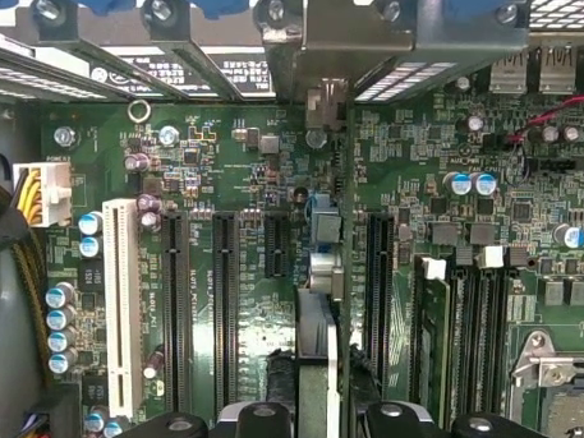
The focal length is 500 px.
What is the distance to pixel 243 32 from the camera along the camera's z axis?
9.4cm

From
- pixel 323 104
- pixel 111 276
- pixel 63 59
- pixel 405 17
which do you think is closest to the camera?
pixel 405 17

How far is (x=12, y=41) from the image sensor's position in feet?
0.320

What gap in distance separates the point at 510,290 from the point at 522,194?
1.55 inches

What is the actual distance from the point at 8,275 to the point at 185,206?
0.073 metres

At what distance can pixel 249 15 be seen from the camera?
0.295ft

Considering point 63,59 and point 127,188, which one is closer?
point 63,59

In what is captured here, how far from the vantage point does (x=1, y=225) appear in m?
0.155

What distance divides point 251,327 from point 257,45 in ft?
0.443

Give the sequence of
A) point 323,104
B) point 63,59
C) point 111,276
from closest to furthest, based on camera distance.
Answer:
1. point 63,59
2. point 323,104
3. point 111,276

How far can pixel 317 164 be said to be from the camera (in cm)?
20.0

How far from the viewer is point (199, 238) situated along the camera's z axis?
203 mm

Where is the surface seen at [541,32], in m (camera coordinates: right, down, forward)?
(0.080, -0.060, 0.159)

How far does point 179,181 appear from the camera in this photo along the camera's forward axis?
0.199 m

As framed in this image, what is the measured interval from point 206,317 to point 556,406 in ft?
0.493

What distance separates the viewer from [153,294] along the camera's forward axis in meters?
0.206

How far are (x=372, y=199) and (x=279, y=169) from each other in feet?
0.128

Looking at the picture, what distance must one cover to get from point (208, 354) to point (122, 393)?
3.7 centimetres

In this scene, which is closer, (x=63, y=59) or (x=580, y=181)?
(x=63, y=59)

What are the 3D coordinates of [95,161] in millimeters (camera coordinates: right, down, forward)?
(-78, -23, 198)

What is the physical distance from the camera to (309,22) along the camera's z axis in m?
0.089

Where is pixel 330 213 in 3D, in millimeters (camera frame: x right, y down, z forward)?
(11, -2, 147)
